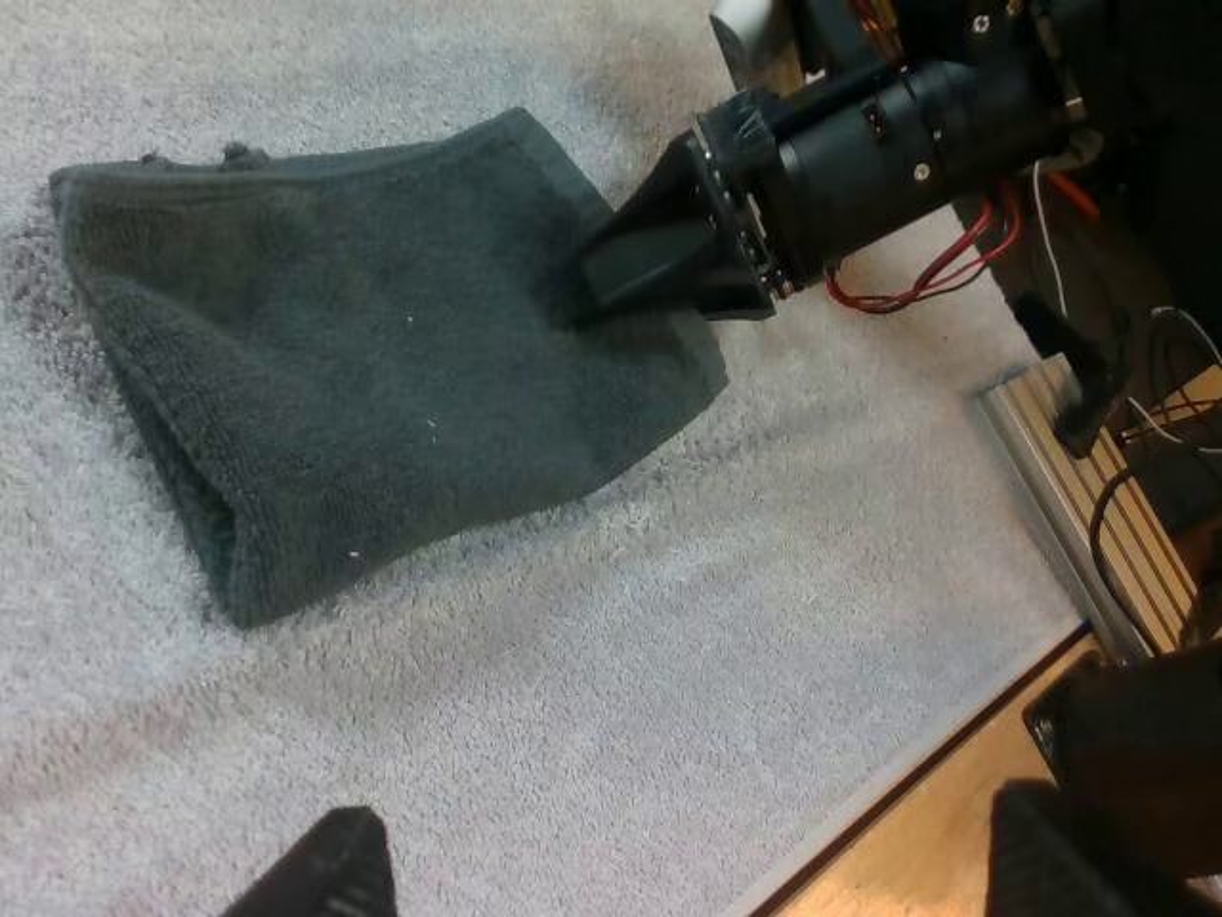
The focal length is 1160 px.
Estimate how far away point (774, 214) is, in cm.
37.0
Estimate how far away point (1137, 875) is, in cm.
8.4
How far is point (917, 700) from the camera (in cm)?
48.3
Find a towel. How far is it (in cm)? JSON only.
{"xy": [382, 344], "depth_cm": 37.6}
